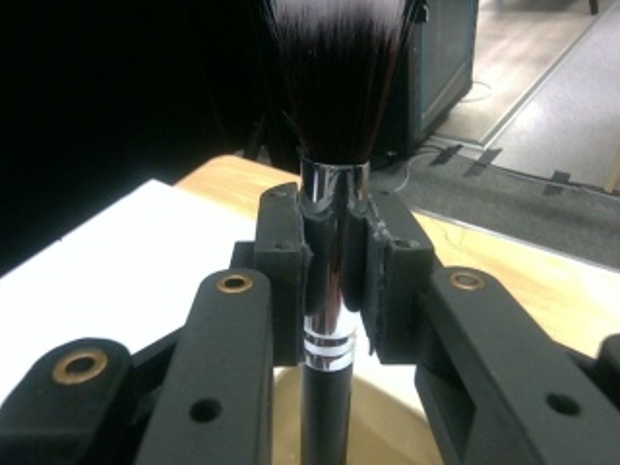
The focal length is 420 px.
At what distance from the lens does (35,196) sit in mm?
938

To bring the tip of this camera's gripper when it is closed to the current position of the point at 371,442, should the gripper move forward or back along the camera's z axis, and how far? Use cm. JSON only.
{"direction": "forward", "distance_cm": 7.0}

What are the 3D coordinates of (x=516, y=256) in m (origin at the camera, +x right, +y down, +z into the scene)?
(0.170, 0.020, 0.351)

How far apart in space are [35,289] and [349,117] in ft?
1.307

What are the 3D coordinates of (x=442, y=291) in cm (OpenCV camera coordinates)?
(2.3, 1.0, 7.4)

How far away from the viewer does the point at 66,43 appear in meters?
0.921

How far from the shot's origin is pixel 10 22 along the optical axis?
822 millimetres

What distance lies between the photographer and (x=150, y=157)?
1160 mm

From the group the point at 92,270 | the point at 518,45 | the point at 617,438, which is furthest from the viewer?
the point at 518,45

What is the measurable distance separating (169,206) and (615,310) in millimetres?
401

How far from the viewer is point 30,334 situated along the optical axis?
338mm

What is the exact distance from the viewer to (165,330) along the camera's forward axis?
0.321 m

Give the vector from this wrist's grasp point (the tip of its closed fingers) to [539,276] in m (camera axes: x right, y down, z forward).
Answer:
(0.173, 0.027, 0.219)

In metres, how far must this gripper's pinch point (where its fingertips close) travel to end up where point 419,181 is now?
1.501

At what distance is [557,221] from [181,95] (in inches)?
46.74

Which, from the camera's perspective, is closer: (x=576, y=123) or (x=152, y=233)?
(x=152, y=233)

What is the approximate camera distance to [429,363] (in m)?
0.080

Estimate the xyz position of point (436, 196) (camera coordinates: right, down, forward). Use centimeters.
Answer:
(43.8, -12.4, 147.1)

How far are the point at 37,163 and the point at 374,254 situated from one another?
105.8 centimetres

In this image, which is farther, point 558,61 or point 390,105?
point 558,61

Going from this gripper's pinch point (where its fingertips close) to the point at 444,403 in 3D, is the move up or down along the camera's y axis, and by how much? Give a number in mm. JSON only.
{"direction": "down", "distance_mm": 24}

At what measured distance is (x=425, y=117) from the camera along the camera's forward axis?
1.657m

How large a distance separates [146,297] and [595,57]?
2467 mm

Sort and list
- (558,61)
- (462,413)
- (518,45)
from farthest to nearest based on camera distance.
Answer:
(518,45) > (558,61) > (462,413)

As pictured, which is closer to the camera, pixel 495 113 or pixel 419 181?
pixel 419 181

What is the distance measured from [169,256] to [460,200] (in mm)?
1234

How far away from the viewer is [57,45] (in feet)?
2.967
